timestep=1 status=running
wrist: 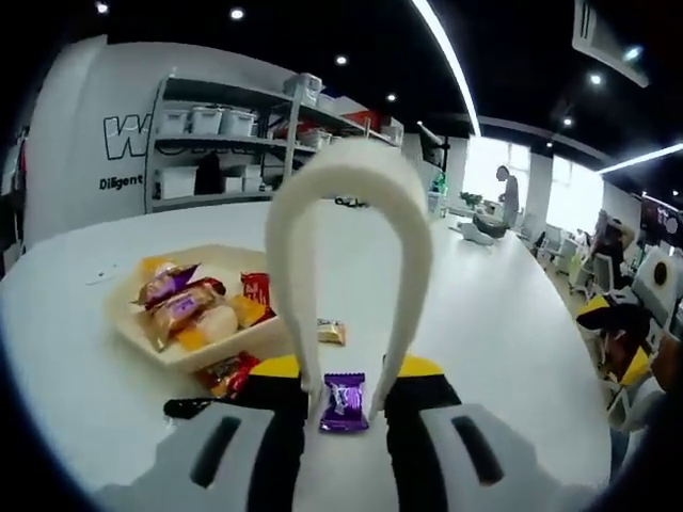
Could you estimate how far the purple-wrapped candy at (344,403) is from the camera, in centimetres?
Approx. 11 cm
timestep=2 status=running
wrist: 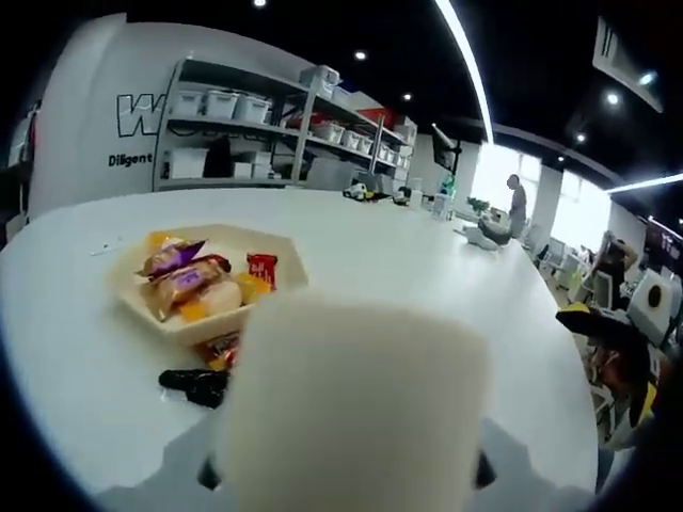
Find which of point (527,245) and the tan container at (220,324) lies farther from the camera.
Point (527,245)
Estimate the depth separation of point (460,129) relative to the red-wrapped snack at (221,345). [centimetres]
Approx. 427 cm
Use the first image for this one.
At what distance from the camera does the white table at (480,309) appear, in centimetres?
Approx. 25 cm
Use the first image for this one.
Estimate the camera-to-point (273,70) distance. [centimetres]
Approx. 217 cm
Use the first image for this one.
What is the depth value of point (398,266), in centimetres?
Approx. 37 cm
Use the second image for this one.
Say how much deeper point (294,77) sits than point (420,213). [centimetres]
Approx. 114 cm
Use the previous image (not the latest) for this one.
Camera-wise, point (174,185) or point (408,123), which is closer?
Point (174,185)
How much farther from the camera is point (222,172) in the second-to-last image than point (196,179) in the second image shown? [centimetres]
70 cm
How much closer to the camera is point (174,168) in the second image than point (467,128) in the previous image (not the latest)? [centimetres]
290 cm
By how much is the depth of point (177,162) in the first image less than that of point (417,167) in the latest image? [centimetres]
322 cm
